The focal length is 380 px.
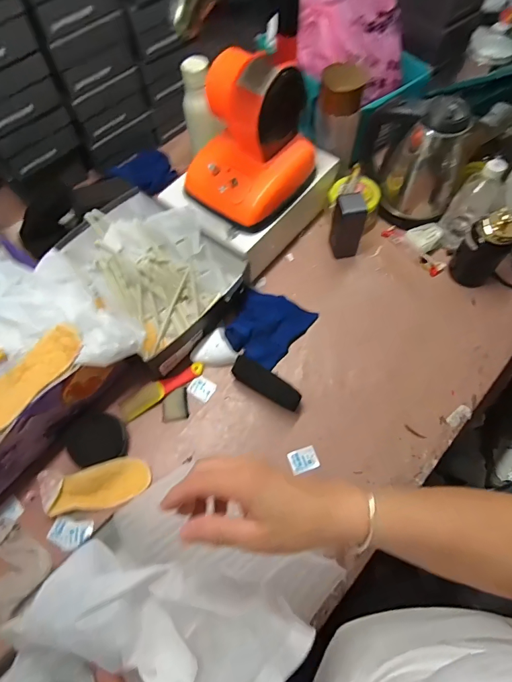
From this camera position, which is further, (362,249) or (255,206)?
(362,249)

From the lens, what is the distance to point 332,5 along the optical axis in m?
0.758

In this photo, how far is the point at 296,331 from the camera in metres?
0.723

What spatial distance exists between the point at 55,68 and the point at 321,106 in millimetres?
494

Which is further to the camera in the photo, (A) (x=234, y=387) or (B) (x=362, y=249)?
(B) (x=362, y=249)

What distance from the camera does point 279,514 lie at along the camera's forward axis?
29.4 cm

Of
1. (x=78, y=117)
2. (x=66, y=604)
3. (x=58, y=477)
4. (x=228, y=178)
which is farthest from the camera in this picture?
(x=78, y=117)

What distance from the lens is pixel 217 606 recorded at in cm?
31.2

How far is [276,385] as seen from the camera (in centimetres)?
65.8

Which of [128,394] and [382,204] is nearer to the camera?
[128,394]

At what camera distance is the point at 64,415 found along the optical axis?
61.9 centimetres

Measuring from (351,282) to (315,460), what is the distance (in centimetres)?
36.2

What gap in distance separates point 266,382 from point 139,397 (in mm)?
222

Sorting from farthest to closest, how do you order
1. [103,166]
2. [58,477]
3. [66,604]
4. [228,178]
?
[103,166] → [228,178] → [58,477] → [66,604]

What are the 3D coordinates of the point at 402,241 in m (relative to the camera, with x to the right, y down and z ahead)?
(0.309, -0.210, 0.808)

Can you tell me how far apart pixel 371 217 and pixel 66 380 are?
68.0cm

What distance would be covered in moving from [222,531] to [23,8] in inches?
32.42

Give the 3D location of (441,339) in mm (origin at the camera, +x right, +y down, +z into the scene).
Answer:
(351, -3, 727)

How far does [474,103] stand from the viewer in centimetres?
67.9

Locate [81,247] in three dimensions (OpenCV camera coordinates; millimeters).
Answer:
(-329, -177, 726)

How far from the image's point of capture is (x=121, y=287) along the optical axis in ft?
2.416

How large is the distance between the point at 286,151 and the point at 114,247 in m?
0.368

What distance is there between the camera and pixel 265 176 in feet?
2.194
